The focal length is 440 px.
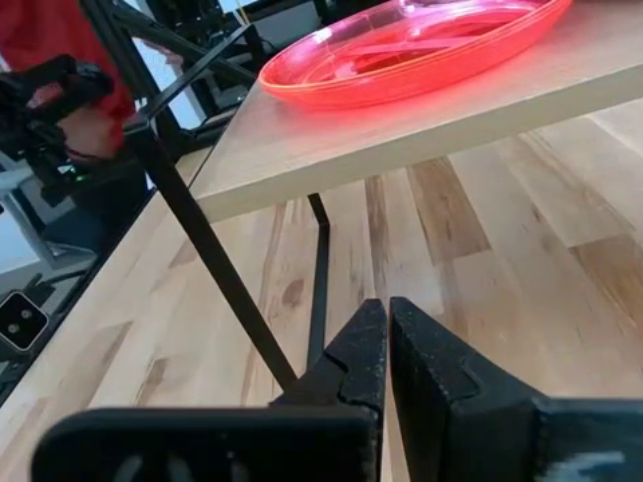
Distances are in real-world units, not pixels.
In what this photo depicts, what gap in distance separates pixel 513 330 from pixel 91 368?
326 millimetres

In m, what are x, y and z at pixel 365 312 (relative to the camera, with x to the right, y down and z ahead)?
(0.010, 0.016, 0.094)

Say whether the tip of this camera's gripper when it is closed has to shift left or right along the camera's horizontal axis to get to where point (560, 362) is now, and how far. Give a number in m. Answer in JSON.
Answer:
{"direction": "right", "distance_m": 0.109}

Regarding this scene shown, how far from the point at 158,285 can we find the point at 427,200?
0.892 ft

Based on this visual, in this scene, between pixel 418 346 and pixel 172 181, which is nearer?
pixel 418 346

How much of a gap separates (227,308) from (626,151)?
0.352 metres

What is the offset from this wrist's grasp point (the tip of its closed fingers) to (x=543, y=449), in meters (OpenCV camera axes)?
(0.003, -0.001, -0.073)

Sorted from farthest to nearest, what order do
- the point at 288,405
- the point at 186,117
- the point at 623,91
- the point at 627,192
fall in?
the point at 186,117
the point at 627,192
the point at 623,91
the point at 288,405

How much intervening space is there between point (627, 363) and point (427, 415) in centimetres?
19.6

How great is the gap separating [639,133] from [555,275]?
192mm

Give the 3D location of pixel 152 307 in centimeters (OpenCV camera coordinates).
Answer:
(-15.5, 6.1, 40.5)

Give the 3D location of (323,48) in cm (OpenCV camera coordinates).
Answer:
(0.2, -12.1, 27.2)

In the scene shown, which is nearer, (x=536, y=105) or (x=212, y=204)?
(x=536, y=105)

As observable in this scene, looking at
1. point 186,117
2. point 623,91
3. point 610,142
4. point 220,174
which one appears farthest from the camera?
point 186,117

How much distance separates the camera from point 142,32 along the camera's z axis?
0.672 m

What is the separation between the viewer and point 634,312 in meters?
0.226

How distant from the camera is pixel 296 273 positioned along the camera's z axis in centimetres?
36.7

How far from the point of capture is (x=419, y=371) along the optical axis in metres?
0.072

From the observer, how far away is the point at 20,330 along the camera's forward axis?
40.1 cm

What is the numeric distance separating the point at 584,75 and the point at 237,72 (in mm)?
643

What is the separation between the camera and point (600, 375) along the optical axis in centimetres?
20.6

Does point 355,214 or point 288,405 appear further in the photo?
point 355,214

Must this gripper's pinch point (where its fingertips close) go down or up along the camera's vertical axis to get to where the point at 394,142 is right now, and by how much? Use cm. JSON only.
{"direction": "up", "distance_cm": 5.4}

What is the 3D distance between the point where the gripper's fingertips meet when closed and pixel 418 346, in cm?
3.3

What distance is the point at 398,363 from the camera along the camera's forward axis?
0.279ft

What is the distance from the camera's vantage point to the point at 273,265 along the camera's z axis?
0.389 meters

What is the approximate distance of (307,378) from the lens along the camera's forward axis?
6.6cm
